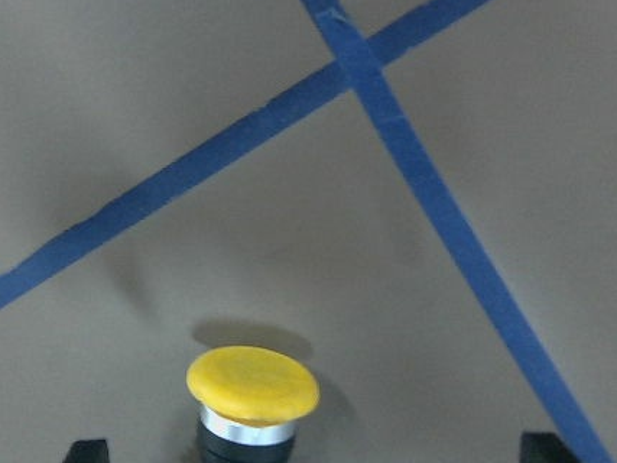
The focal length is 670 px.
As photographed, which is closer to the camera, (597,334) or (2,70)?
(2,70)

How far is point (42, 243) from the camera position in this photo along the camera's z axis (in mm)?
208

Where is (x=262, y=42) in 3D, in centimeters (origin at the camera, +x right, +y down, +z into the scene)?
(-1.4, -5.7, 20.2)

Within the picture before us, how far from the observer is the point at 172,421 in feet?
0.723

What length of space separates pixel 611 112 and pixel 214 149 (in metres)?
0.123

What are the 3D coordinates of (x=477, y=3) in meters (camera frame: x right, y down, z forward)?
(0.051, -0.068, 0.204)

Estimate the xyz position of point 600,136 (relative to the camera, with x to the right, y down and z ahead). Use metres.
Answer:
(0.090, -0.029, 0.213)

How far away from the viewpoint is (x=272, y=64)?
203 mm

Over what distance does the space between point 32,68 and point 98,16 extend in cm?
2.6

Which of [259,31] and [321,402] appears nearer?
[259,31]

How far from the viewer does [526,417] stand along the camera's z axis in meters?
0.227

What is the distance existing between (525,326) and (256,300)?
8.6 centimetres

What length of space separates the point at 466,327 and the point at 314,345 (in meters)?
0.049

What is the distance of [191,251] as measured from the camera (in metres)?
0.211

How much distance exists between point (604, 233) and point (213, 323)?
127mm

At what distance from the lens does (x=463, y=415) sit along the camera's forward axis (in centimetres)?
22.6

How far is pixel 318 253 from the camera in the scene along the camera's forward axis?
0.214 m

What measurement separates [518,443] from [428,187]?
3.56 inches

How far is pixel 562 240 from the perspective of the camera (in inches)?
8.57

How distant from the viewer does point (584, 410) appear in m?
0.228
